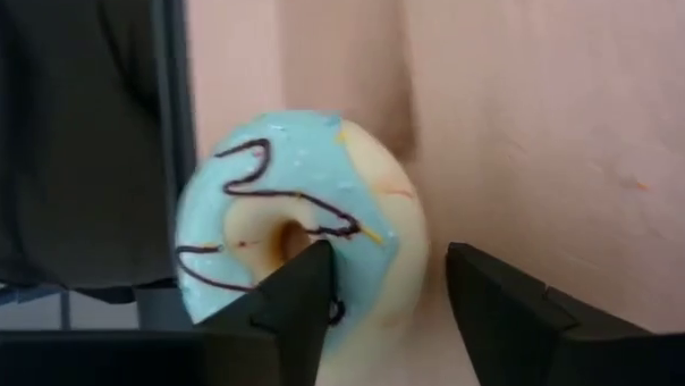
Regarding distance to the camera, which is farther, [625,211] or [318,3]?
[318,3]

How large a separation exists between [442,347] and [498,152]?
0.055 metres

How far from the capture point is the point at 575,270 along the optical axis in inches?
3.37

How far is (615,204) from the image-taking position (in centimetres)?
8.2

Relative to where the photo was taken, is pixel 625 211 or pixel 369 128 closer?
pixel 625 211

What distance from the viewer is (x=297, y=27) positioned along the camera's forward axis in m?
0.117

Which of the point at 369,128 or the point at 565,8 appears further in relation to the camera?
the point at 369,128

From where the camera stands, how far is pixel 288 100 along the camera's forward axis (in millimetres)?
120

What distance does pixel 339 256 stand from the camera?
88mm

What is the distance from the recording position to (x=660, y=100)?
0.078m

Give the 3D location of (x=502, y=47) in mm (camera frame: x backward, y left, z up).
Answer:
(-91, -41, 37)

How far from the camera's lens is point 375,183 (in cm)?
8.4

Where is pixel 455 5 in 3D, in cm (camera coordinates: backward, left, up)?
(-9.6, -3.0, 5.0)

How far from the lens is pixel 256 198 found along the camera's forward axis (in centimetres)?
8.9

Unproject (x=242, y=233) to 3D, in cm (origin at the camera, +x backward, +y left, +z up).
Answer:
(-9.3, 2.5, -1.0)

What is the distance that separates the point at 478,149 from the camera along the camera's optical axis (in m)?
0.095

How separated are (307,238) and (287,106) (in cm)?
4.6

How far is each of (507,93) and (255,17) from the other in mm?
86

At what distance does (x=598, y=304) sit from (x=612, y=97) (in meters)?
0.048

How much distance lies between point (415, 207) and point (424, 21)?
0.171 ft

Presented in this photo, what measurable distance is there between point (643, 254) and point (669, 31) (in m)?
0.049
